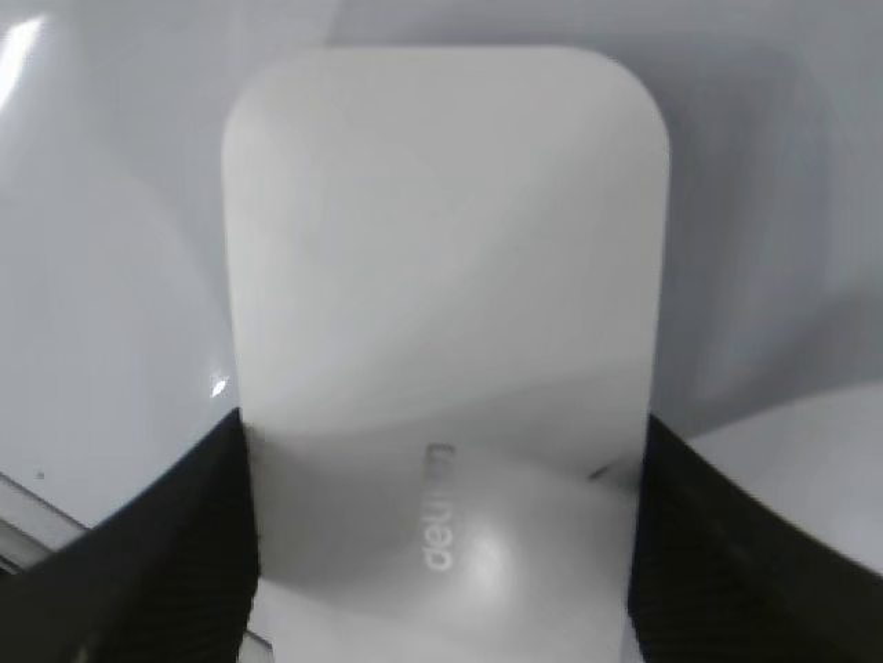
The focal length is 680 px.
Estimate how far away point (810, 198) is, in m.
0.11
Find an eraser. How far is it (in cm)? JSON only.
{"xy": [442, 276], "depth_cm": 9.7}
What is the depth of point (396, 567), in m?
0.11
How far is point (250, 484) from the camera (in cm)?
10.2
